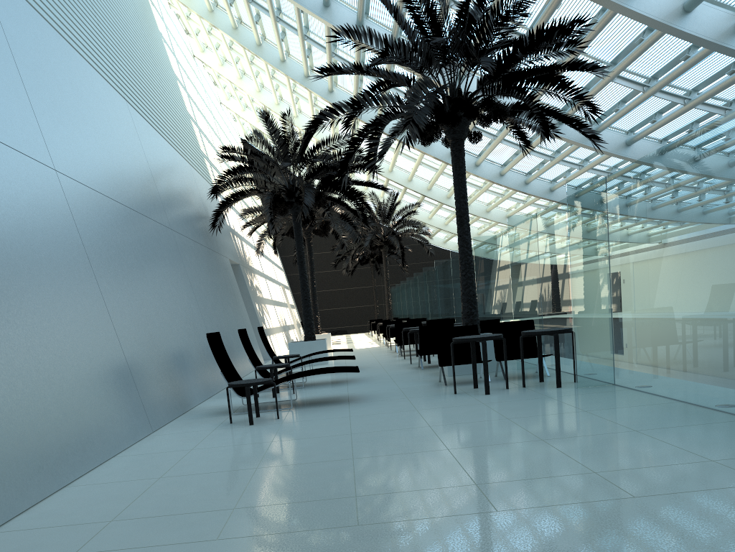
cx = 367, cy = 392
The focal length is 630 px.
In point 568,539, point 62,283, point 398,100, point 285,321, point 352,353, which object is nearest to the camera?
point 568,539

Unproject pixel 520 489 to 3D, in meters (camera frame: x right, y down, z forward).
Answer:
(0.99, 0.63, 4.04)

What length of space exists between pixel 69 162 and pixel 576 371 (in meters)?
6.98

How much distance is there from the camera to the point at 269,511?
4078 millimetres

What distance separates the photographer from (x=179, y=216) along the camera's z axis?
13492 millimetres

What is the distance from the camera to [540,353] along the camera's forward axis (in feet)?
29.8

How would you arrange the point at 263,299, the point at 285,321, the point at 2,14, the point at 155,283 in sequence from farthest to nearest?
the point at 285,321
the point at 263,299
the point at 155,283
the point at 2,14

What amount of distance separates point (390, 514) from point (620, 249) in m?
5.48

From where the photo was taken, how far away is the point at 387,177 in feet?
92.6

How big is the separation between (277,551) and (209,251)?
13627mm

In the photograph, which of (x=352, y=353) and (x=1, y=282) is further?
(x=352, y=353)

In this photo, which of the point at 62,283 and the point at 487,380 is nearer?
the point at 62,283

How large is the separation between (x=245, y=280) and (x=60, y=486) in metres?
16.0

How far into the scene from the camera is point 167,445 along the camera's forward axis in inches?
266

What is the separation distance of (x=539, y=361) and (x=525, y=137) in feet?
19.0

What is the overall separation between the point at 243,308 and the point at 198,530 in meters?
15.0

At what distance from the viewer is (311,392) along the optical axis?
1045 cm

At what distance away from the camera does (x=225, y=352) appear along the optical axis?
931 cm

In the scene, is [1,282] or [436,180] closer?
[1,282]

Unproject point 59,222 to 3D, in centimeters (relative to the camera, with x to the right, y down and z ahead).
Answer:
(-343, -189, 696)

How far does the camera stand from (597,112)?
10622 millimetres

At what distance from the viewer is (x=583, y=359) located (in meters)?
8.14

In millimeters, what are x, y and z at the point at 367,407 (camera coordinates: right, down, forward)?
(5, 192, 8248)
